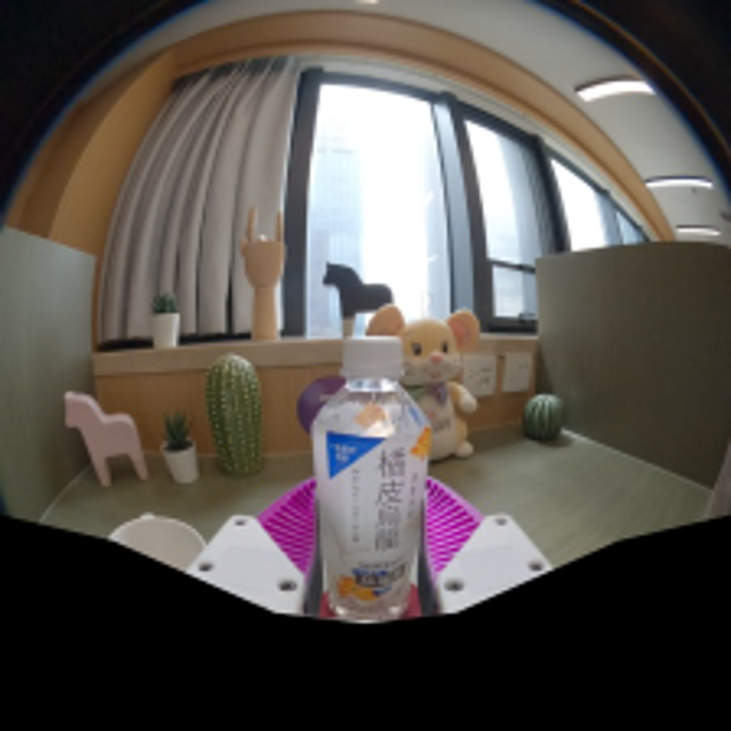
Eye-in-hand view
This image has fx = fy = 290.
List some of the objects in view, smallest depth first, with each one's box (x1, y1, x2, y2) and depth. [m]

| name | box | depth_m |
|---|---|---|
| magenta plastic basket | [258, 476, 483, 578] | 0.097 |
| small potted plant | [160, 411, 199, 483] | 0.354 |
| tall green cactus | [206, 356, 264, 476] | 0.371 |
| small potted plant | [153, 294, 179, 349] | 0.410 |
| mouse plush toy | [366, 303, 480, 460] | 0.433 |
| round green cactus | [522, 395, 565, 441] | 0.483 |
| purple ball | [297, 375, 346, 434] | 0.489 |
| wooden hand model | [241, 209, 284, 339] | 0.518 |
| black horse figurine | [323, 264, 392, 336] | 0.559 |

